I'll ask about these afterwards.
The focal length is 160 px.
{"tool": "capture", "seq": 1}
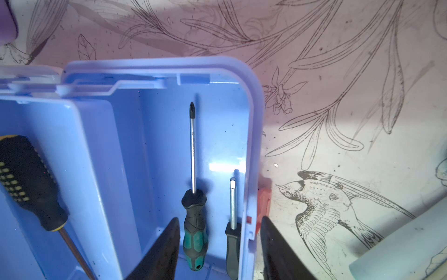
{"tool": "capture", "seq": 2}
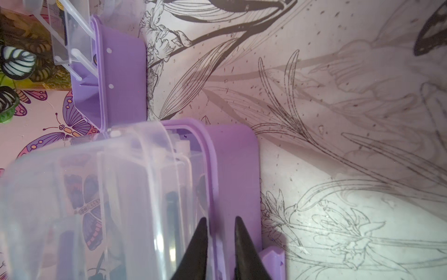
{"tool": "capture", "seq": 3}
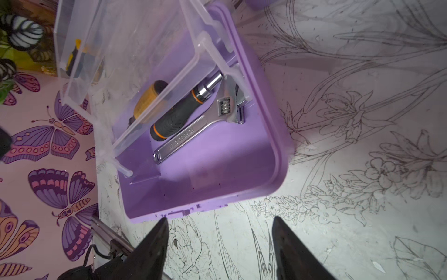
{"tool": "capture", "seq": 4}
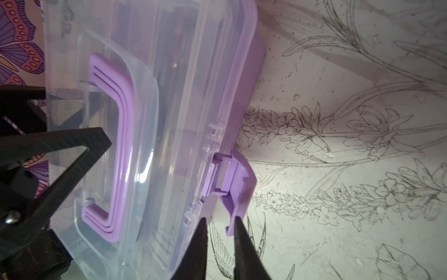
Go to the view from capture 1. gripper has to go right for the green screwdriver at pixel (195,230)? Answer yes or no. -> No
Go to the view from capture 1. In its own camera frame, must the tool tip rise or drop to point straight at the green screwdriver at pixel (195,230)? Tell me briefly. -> Should be down.
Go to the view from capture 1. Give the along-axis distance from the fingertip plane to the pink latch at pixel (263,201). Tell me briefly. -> Looks like 6.0 cm.
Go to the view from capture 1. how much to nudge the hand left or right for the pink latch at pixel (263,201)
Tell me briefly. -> It comes to 4.6 cm to the right.
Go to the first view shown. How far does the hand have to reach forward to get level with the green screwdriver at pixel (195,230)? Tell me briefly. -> Approx. 6.0 cm.
